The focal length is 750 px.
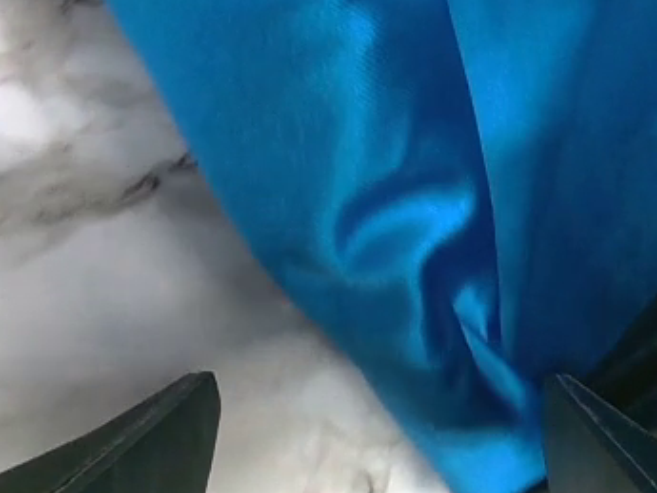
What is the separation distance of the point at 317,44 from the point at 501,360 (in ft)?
0.28

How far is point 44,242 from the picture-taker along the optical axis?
136 millimetres

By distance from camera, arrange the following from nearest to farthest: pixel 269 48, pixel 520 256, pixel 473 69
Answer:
pixel 269 48
pixel 473 69
pixel 520 256

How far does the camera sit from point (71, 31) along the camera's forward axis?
12.7 centimetres

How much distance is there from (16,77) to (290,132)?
45 mm

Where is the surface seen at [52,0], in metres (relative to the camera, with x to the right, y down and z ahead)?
(-0.043, -0.038, 0.124)

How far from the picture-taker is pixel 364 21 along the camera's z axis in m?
0.13

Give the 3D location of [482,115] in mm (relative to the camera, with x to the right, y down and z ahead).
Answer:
(34, -29, 164)

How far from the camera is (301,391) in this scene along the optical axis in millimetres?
169

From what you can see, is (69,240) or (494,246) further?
(494,246)

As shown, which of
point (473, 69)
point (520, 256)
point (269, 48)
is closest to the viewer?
point (269, 48)

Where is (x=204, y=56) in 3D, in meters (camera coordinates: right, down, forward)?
(-0.020, -0.032, 0.130)

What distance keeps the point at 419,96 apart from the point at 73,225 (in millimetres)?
68

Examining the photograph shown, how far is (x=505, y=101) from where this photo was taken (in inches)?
6.51

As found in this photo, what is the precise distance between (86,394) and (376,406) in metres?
0.07

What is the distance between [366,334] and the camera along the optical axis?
15.9cm

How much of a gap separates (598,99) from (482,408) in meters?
0.08

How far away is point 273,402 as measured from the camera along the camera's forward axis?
16.7 centimetres

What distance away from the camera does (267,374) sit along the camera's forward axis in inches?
6.46

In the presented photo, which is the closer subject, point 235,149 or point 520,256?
point 235,149

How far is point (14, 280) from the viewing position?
136 mm
